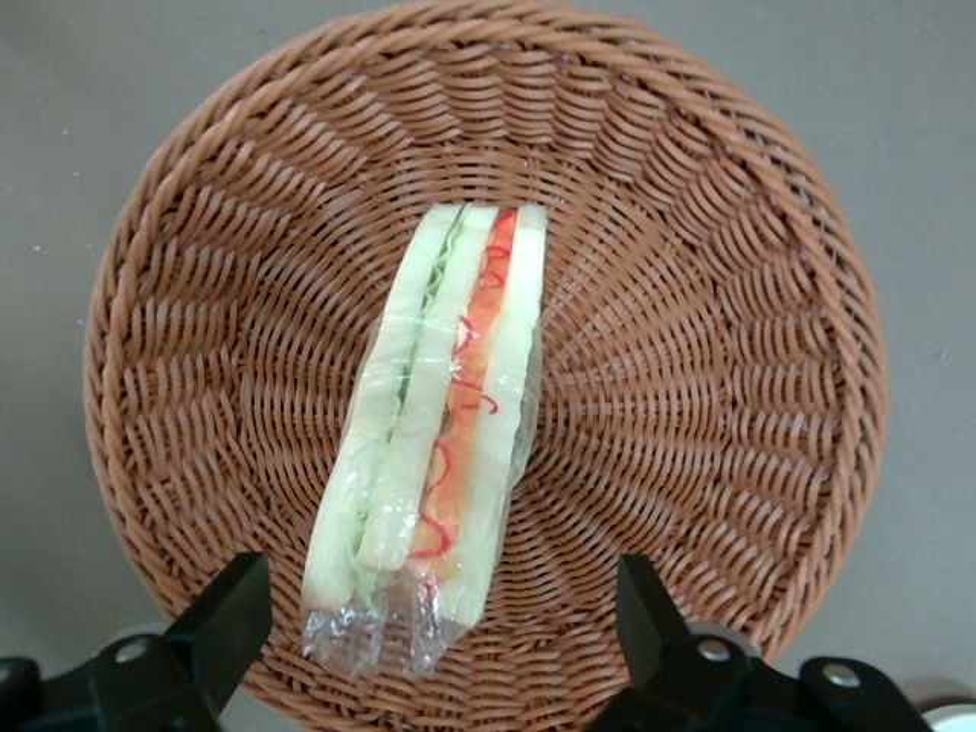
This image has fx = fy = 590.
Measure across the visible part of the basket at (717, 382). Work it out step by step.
Actual size ≈ 28.8 cm
Edges: (84, 366), (885, 366)
Size in the image = 885 - 84 = 801 px
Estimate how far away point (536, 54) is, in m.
0.195
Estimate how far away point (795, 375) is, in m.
0.224
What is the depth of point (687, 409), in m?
0.250
